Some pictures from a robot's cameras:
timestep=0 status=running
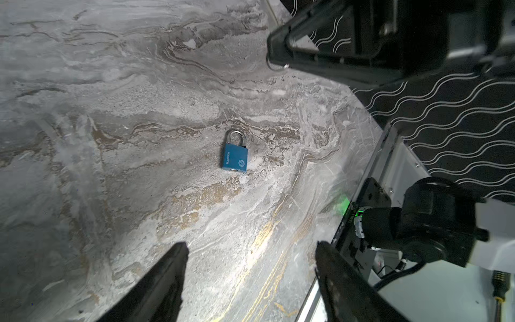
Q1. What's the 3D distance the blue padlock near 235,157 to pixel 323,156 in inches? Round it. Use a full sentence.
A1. The vector from the blue padlock near 235,157 to pixel 323,156 has a length of 7 in.

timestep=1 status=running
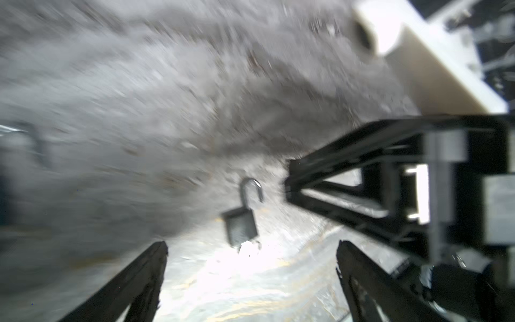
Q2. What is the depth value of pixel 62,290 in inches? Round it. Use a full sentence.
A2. Pixel 62,290 has a depth from the camera of 5 in.

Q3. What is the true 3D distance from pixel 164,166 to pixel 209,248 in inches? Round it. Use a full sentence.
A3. The vector from pixel 164,166 to pixel 209,248 has a length of 4 in.

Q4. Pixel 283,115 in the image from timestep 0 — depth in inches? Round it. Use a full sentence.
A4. The camera depth at pixel 283,115 in the image from timestep 0 is 14 in.

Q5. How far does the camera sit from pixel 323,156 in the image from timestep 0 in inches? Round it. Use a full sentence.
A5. The photo places pixel 323,156 in the image from timestep 0 at a depth of 14 in.

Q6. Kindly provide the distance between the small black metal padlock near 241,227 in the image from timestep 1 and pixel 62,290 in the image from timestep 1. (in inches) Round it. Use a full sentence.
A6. The segment joining the small black metal padlock near 241,227 in the image from timestep 1 and pixel 62,290 in the image from timestep 1 has a length of 6 in.

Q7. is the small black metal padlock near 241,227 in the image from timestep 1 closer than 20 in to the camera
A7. yes

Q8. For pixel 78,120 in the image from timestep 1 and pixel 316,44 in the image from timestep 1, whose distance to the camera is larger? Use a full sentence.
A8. Measured from the camera, the farther of pixel 78,120 in the image from timestep 1 and pixel 316,44 in the image from timestep 1 is pixel 316,44 in the image from timestep 1.

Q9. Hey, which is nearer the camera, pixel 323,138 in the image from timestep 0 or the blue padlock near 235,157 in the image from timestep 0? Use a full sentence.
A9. Between pixel 323,138 in the image from timestep 0 and the blue padlock near 235,157 in the image from timestep 0, the one that comes first in depth is the blue padlock near 235,157 in the image from timestep 0.

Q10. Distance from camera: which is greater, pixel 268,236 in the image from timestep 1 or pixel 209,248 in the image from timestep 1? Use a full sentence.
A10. As for pixel 268,236 in the image from timestep 1 and pixel 209,248 in the image from timestep 1, the farther away is pixel 268,236 in the image from timestep 1.

